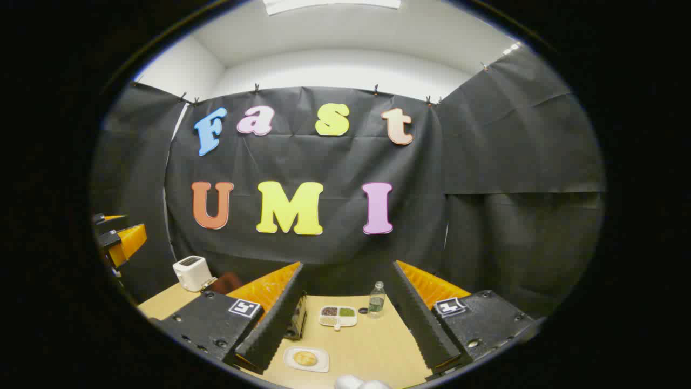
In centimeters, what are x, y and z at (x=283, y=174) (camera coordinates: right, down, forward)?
(-33.9, -14.1, 88.4)

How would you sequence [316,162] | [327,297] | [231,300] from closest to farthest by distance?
[231,300], [327,297], [316,162]

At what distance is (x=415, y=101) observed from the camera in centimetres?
104.7

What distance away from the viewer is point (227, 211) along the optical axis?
0.81m

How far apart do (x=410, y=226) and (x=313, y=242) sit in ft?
1.82

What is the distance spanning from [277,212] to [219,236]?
0.41 metres

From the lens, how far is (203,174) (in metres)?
0.78

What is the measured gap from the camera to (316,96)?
0.95m

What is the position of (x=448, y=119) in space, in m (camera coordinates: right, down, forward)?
(0.688, -0.595, 0.904)

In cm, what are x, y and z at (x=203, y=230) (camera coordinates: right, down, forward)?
(-86.3, 22.2, 76.4)

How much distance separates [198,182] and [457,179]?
1.55 meters

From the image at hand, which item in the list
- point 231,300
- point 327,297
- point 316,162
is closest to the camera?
point 231,300

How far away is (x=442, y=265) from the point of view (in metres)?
0.90

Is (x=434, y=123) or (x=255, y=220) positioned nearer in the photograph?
(x=255, y=220)

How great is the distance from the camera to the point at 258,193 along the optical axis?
2.782 ft

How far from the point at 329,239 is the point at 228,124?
1.03 metres

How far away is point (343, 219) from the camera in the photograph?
91.0 centimetres

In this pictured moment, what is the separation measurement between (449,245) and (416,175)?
0.52m

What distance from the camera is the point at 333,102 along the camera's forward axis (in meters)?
0.97

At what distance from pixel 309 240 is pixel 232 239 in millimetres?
449

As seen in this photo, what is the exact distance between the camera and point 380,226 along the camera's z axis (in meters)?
0.90

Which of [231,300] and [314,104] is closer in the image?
[231,300]
